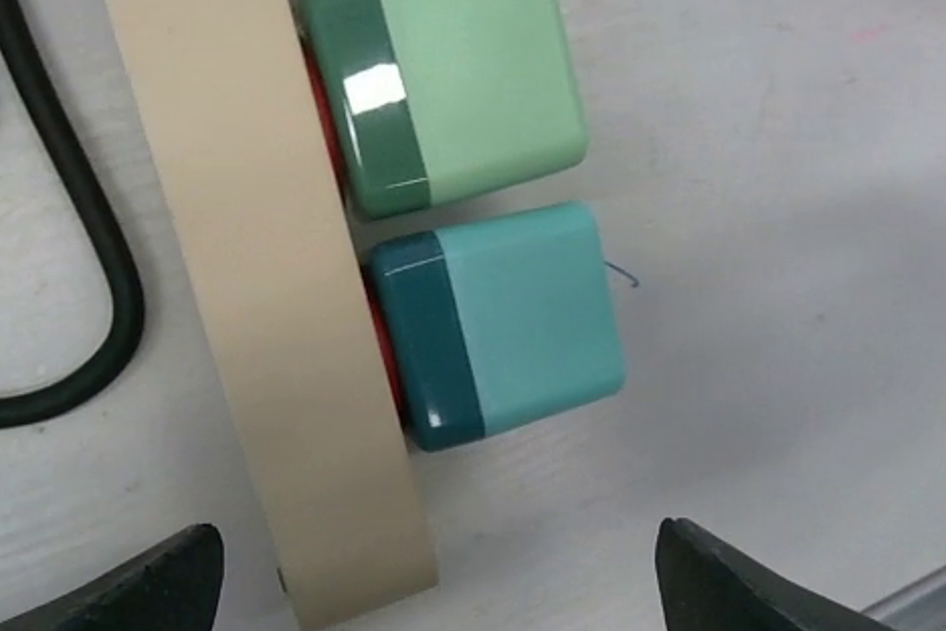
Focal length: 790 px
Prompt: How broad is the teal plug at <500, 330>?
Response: 4.5 cm.

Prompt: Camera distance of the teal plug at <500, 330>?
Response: 14.9 cm.

